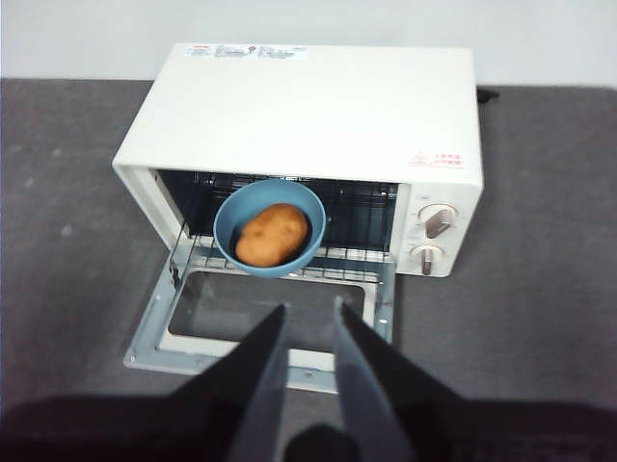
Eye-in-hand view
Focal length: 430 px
Can I get the width of the potato at pixel (272, 235) (inches)? Reply in plain English.
Answer: To grasp the potato at pixel (272, 235), the gripper must open about 2.3 inches.
how big is the potato at pixel (272, 235) lengthwise
Measure in inches. Reply in plain English.
Answer: The actual length of the potato at pixel (272, 235) is close to 3.4 inches.
How far is the lowered door at pixel (153, 351) from the bowl at pixel (230, 217) (inches)? Reply in plain English.
Answer: The direct distance between the lowered door at pixel (153, 351) and the bowl at pixel (230, 217) works out to 6.8 inches.
